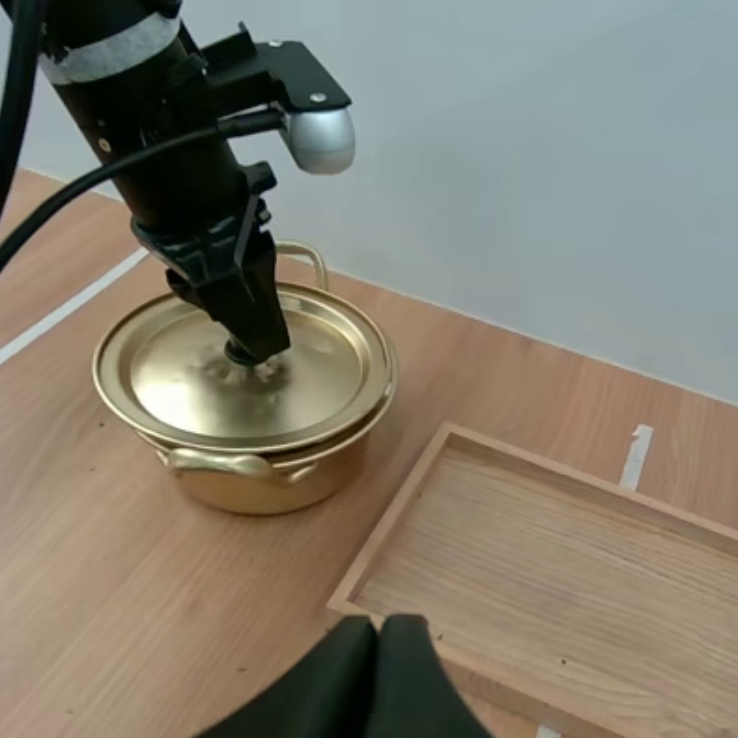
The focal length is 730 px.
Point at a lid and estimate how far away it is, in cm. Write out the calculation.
Pixel: (167, 378)
Edge pixels: (97, 385), (390, 356)
Apparent size = sqrt((390 - 97)^2 + (385 - 356)^2) = 294 px
True size: about 16.7 cm
Depth = focal length * true size / apparent size = 730 * 16.7 / 294 = 41.5 cm
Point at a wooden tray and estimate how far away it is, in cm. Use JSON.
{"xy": [660, 636], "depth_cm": 40.9}
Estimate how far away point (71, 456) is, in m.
0.461
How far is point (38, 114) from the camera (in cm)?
63.4
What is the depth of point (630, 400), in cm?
55.9
